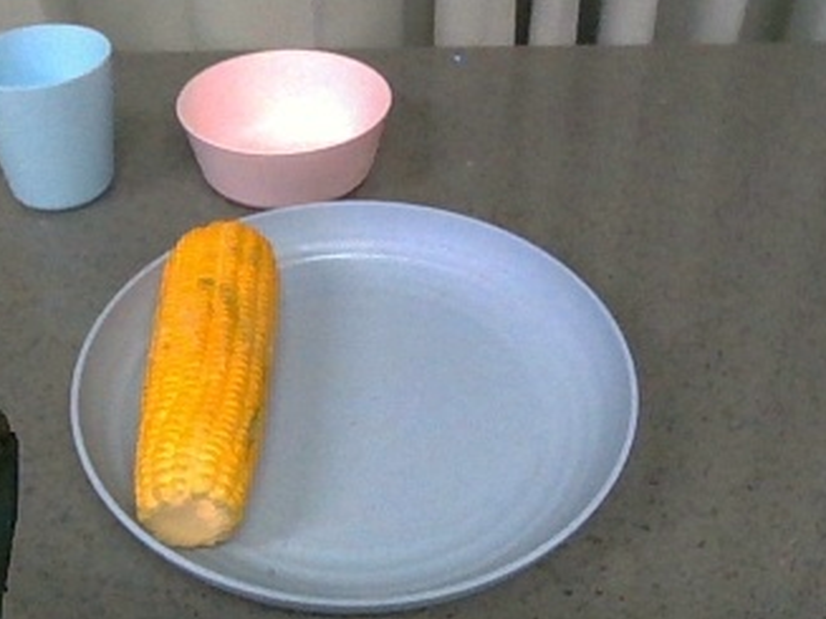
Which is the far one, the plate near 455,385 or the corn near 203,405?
the plate

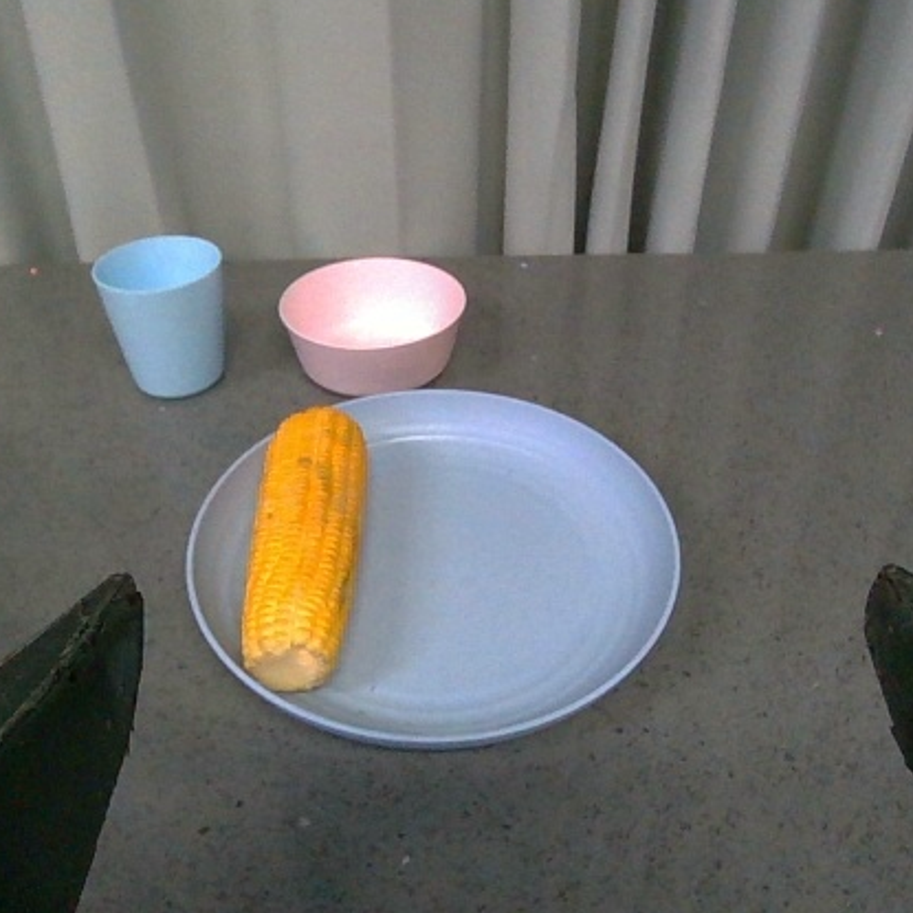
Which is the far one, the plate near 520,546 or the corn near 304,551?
the plate

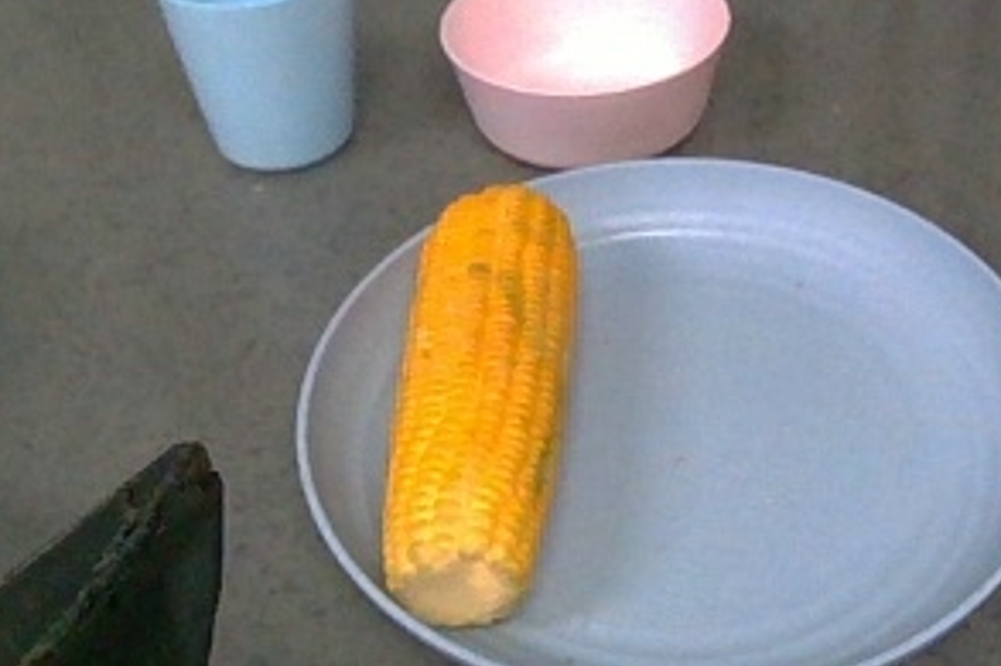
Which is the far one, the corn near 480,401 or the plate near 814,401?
the plate

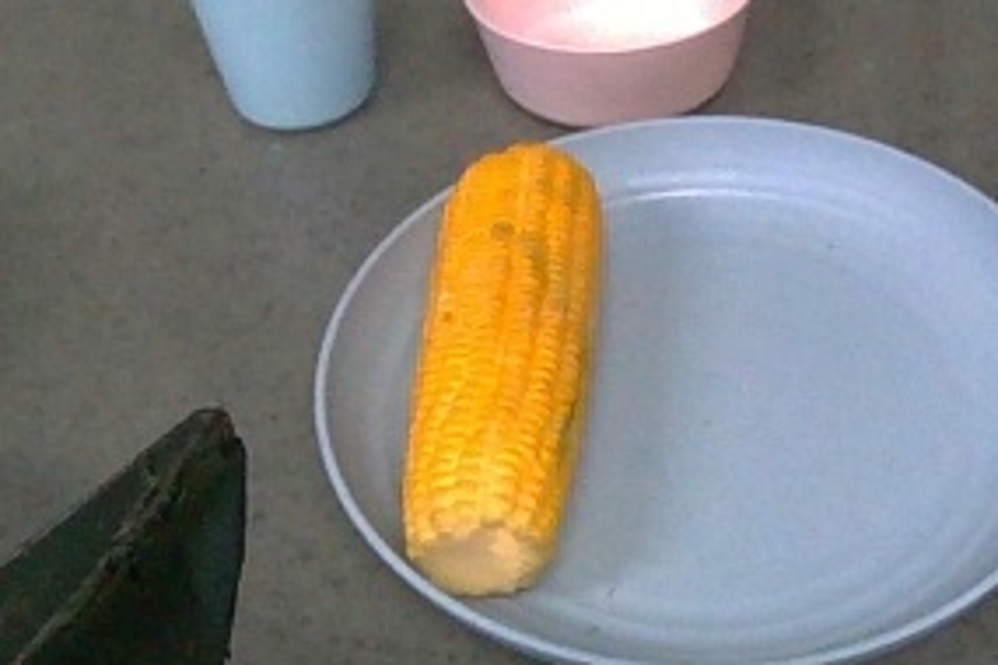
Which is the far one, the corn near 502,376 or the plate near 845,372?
the plate

